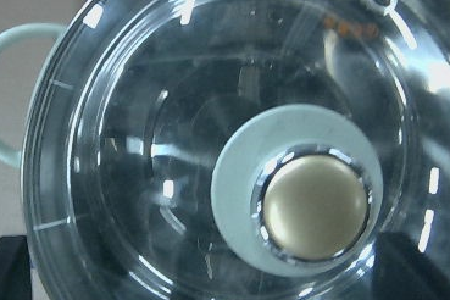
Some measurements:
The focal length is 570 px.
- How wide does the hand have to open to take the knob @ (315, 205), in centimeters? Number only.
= 3.8
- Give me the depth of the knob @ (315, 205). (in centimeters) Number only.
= 20.3
